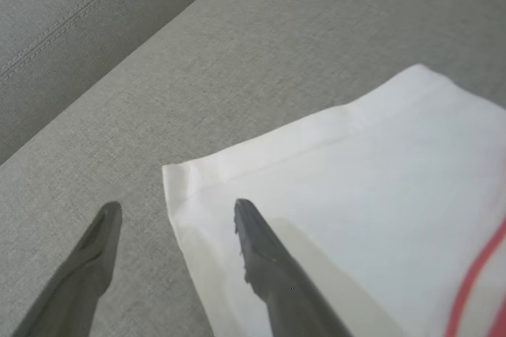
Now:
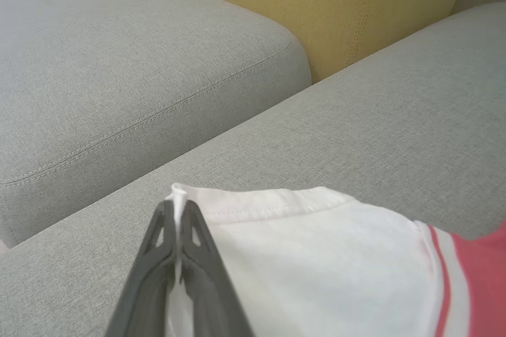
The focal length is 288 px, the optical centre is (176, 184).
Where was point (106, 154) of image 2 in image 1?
out of view
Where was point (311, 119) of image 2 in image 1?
[235, 15]
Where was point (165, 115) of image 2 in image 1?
[53, 43]
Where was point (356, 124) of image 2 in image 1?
[296, 12]
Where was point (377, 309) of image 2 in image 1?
hidden
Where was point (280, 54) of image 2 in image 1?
out of view
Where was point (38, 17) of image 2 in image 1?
out of view
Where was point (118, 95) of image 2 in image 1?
out of view
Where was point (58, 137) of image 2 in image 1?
out of view
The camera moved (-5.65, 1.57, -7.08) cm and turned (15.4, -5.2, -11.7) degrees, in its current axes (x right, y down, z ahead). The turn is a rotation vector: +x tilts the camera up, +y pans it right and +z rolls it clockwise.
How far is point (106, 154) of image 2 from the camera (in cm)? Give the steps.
Match in image 1: out of view, so can't triangulate
Estimated depth: about 36.8 cm
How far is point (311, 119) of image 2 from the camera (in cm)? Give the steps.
Match in image 1: (235, 15)
Lens distortion: small
With the camera's turn undone = (235, 15) rotated by (-15.4, 5.2, 11.7) degrees = (278, 120)
Shift in x = 278 - 311 = -33 px
Pixels from centre = 278 - 176 = 102 px
Depth = (focal length * move right - pixels from centre * move ahead) / shift = (288 * (-5.65) - 102 * (-7.08)) / (-33) = (-1627.2 - (-722.16)) / (-33) = -905.04 / (-33) = 27.4 cm
